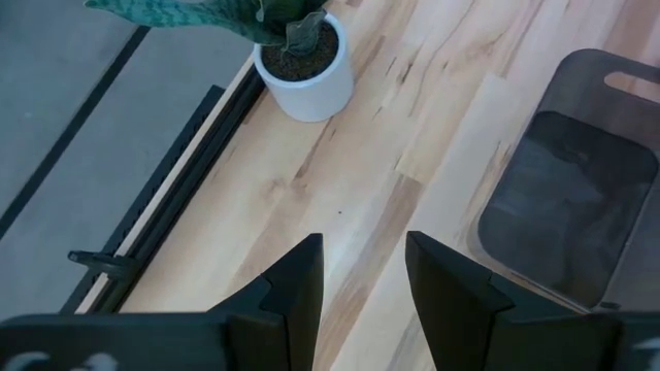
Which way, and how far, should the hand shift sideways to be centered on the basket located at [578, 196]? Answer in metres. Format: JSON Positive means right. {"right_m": 0.226}
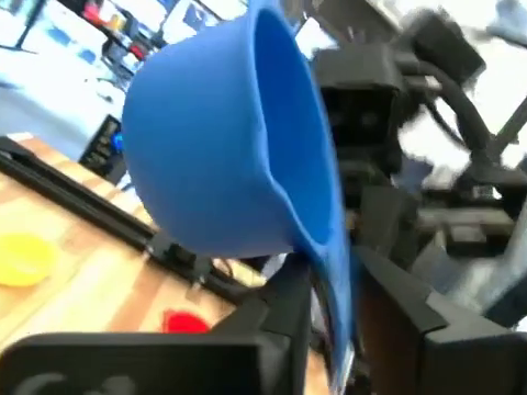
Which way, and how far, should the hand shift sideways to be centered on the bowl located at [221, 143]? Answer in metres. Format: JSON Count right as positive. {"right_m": -0.028}
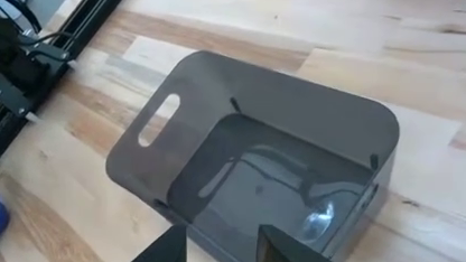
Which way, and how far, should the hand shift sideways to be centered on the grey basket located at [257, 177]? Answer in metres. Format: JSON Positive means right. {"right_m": 0.052}
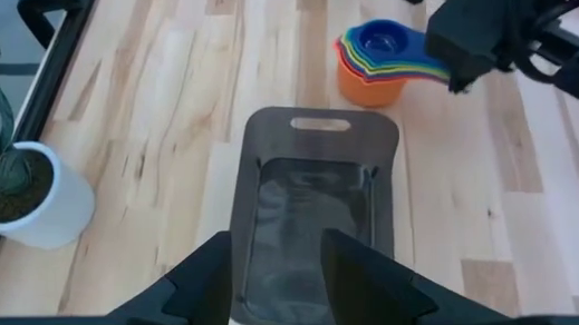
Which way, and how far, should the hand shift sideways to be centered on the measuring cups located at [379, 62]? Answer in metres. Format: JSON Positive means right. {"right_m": 0.134}
